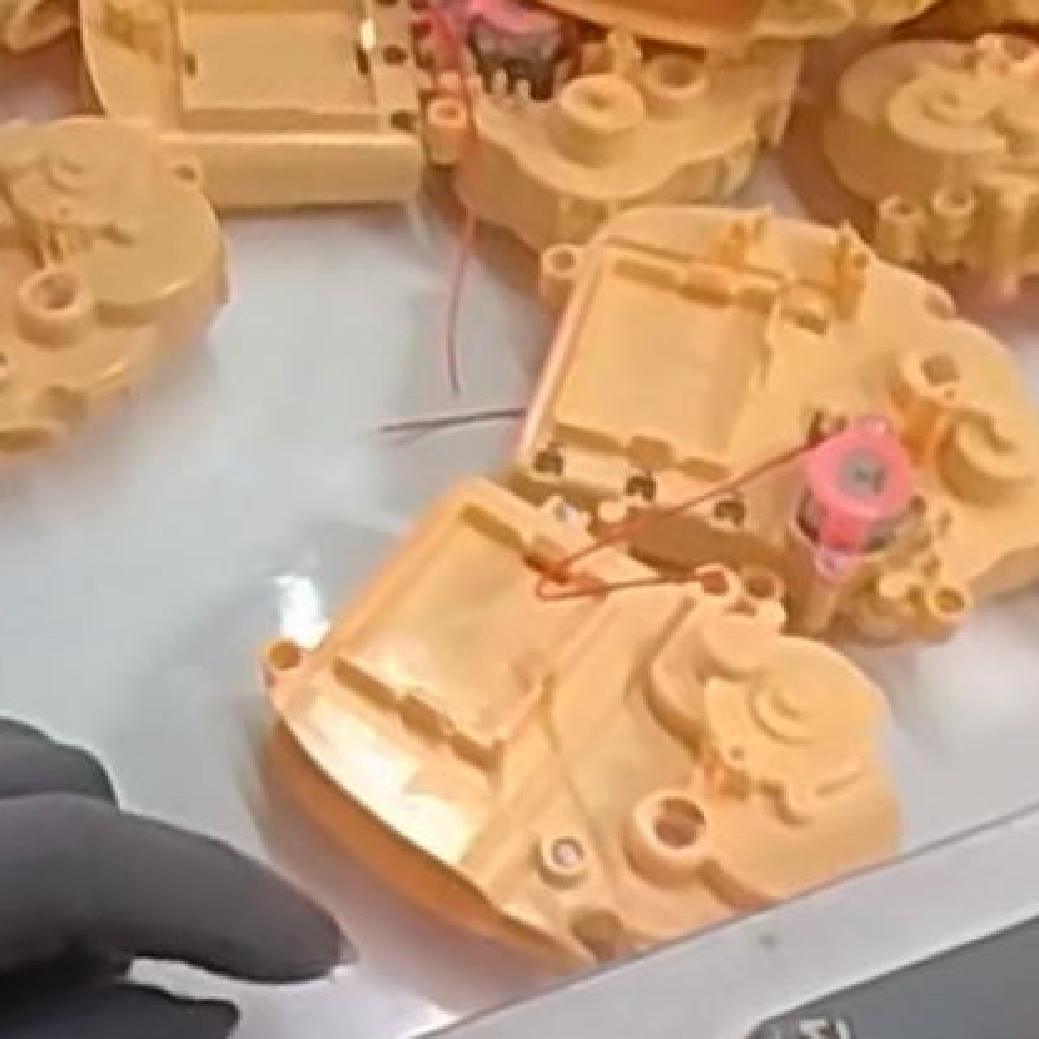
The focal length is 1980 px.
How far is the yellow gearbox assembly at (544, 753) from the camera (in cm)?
32.8
